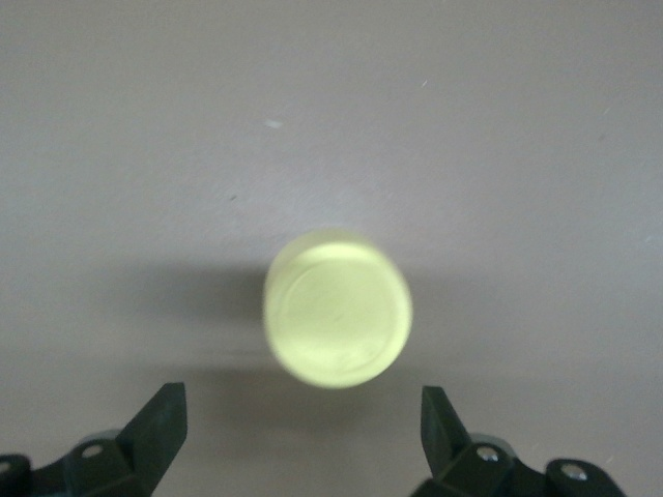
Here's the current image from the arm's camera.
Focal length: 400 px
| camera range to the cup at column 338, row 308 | 15.2 centimetres |
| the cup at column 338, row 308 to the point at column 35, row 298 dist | 18.7 centimetres |
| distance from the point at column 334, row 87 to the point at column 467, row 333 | 16.7 centimetres |
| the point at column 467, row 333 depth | 24.0 centimetres |
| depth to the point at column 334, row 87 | 23.5 centimetres |
